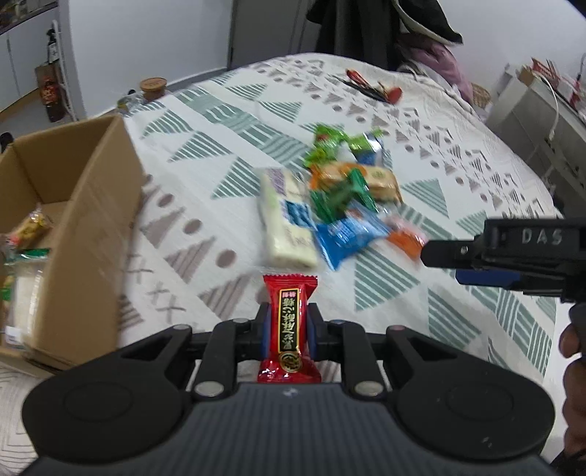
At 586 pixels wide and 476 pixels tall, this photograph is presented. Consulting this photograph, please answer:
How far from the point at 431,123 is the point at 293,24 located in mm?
1057

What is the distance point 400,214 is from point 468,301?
4.78 inches

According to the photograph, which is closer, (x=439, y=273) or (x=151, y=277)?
(x=151, y=277)

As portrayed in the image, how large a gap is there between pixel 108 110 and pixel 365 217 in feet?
4.508

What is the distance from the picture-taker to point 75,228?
4.81 inches

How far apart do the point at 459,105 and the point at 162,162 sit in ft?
2.101

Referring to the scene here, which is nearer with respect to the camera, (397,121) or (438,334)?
(438,334)

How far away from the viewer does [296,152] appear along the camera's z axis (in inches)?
12.98

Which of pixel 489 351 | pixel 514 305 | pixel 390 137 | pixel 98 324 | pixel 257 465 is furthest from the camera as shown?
pixel 390 137

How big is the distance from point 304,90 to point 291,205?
1.044 feet

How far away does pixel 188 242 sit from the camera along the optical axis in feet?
0.747

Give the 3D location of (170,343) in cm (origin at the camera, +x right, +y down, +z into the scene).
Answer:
(-4.0, 3.3, 8.0)

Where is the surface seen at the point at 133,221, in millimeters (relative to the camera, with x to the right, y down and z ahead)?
(-151, -21, 234)

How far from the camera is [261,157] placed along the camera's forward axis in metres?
0.313

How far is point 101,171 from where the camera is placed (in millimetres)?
154

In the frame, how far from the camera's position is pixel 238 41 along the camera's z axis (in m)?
1.278

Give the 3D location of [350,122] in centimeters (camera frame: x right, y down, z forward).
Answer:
(9.8, -19.4, 39.6)

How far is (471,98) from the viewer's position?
68.9 cm

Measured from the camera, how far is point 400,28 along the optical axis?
665 mm

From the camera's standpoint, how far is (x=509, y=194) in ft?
1.190

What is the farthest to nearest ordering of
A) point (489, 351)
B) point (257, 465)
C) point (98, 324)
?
point (489, 351), point (98, 324), point (257, 465)

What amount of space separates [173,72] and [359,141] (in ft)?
4.585

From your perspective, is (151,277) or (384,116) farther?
(384,116)
